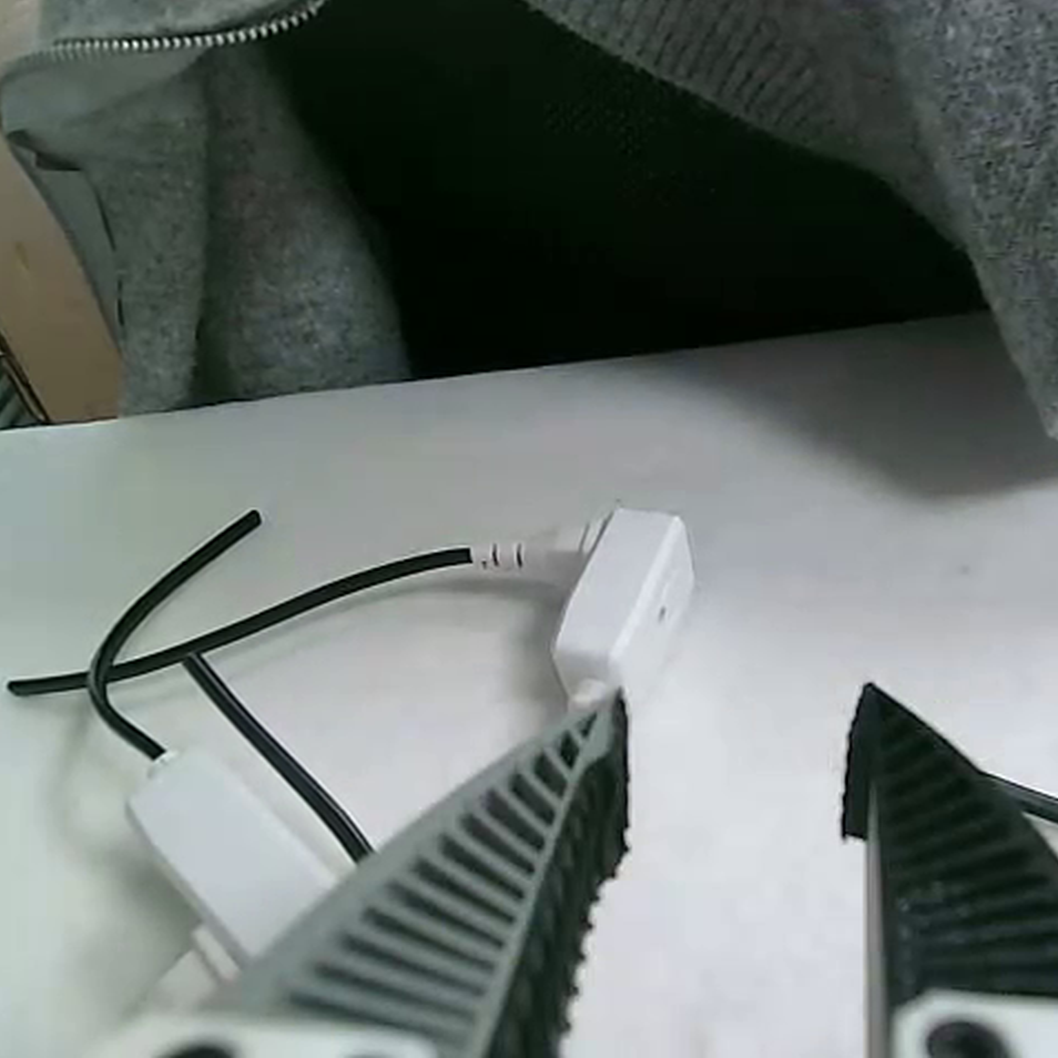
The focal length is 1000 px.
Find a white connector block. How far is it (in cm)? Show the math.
Position in the image: (628, 604)
Opposite edges: (573, 591), (677, 629)
Span in pixels = sqrt((677 - 573)^2 + (629 - 591)^2) = 111 px
Actual span: about 2.8 cm
Distance from the camera = focal length * actual span / span in pixels = 1000 * 2.8 / 111 = 25.2 cm
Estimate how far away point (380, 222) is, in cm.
39.1
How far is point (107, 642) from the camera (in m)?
0.27
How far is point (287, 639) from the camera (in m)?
0.27
